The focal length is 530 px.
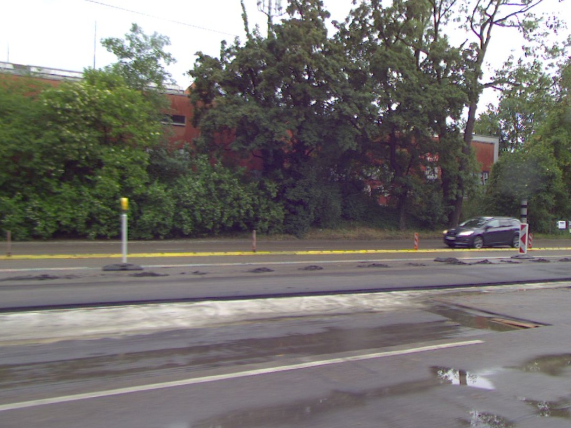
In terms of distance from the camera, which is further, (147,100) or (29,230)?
(147,100)

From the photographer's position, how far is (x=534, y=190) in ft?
112

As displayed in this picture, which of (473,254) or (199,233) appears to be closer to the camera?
(473,254)

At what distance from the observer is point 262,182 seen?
2568 cm

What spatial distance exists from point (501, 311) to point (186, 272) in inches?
248

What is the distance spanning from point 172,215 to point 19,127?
261 inches

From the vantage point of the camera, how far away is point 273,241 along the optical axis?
72.4 feet

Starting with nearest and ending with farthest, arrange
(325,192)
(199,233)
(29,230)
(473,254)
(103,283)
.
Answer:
1. (103,283)
2. (473,254)
3. (29,230)
4. (199,233)
5. (325,192)

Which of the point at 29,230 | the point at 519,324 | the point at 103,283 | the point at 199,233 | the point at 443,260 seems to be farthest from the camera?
the point at 199,233

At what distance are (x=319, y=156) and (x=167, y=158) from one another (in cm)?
913

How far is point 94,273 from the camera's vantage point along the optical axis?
10.9 metres

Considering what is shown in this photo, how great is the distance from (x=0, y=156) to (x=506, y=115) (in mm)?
61474

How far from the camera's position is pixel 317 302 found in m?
8.89

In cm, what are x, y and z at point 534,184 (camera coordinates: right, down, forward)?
(1646, -185, 3424)

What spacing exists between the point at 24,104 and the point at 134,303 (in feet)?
54.0

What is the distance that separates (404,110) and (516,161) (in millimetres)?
12743

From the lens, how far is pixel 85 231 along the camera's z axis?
2145 cm

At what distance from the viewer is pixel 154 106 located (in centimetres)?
2502

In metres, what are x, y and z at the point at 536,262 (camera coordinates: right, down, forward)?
(7.49, 1.40, 15.42)

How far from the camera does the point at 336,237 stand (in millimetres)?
26100

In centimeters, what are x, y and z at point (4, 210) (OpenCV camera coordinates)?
(-1036, -12, 2019)

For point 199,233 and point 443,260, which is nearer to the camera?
point 443,260

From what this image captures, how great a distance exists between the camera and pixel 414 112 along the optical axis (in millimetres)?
26328
